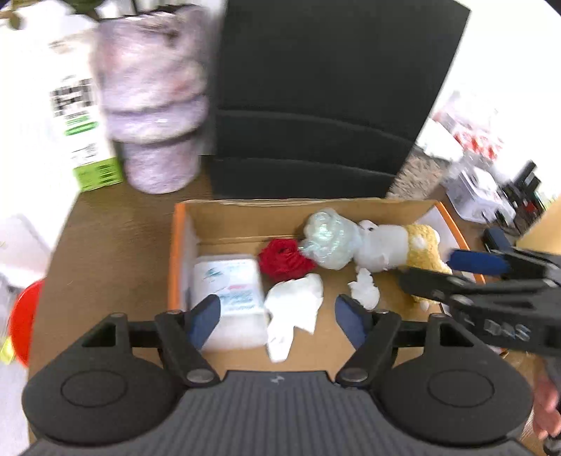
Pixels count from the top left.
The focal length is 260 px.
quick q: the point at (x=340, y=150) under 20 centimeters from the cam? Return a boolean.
false

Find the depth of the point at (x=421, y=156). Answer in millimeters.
332 millimeters

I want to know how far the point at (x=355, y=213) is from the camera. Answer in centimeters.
29.4 centimeters

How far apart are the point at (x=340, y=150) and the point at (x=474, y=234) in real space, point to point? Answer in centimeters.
32.8 centimeters

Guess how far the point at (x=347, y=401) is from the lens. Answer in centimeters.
5.0 centimeters

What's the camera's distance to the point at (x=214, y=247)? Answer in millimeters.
290 millimeters

